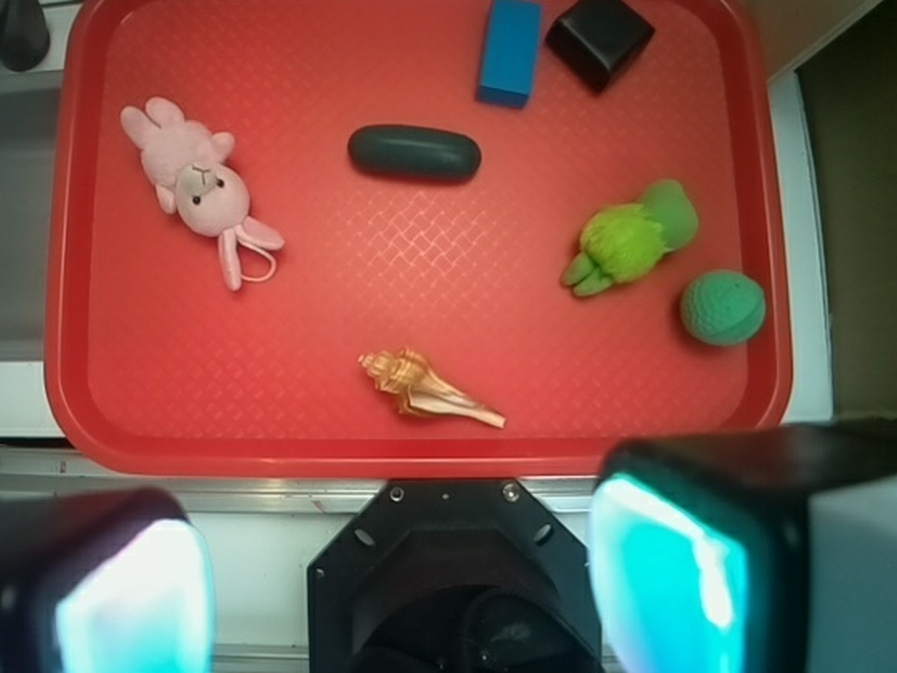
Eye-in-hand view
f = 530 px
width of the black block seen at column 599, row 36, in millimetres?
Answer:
46
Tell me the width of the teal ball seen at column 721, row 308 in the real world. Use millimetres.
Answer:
40
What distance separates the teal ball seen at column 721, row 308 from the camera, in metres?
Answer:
0.26
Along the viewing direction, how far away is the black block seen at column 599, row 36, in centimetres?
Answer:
28
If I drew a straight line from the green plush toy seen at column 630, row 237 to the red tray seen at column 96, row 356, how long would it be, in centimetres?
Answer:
29
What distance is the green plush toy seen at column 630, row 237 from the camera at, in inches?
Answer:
10
